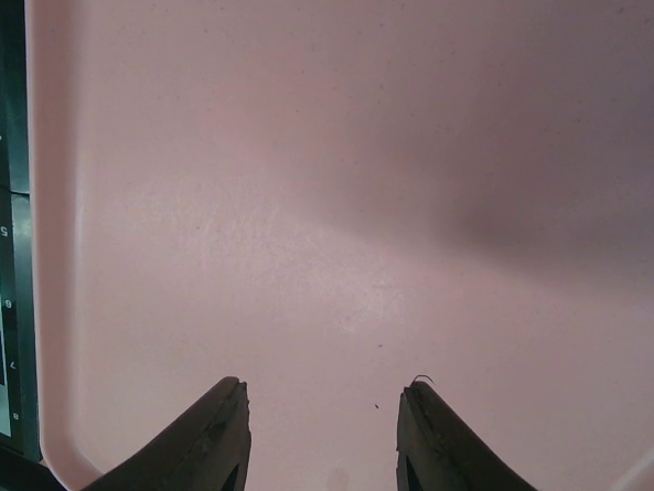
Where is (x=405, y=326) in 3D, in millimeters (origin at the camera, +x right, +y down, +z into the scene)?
(25, 26, 137)

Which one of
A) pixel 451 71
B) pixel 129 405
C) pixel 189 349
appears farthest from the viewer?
pixel 129 405

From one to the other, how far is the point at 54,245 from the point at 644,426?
0.202m

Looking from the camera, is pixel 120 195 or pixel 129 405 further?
pixel 129 405

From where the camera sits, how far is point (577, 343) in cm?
12.6

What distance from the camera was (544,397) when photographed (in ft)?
0.443

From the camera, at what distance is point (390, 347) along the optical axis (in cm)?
14.2

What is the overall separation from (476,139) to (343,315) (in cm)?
6.7

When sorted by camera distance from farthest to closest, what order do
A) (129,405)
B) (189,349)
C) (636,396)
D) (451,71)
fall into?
(129,405) → (189,349) → (636,396) → (451,71)

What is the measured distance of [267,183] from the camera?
13.0 centimetres

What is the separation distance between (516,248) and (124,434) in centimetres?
18.5

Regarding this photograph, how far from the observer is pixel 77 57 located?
4.95 inches

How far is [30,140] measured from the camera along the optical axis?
0.425 feet

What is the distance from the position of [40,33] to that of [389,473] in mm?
185

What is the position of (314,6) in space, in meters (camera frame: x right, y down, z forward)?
(-0.003, -0.060, 0.108)

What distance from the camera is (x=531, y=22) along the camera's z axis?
0.099m

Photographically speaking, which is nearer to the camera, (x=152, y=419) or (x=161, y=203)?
(x=161, y=203)

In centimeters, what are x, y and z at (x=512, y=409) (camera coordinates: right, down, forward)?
(6.0, 5.3, 13.9)

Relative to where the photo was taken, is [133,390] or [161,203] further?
[133,390]

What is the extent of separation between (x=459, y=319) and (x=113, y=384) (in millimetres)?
147

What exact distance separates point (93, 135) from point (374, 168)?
0.090 meters

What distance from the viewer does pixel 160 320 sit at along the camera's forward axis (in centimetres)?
16.1

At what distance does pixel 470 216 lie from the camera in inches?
4.69
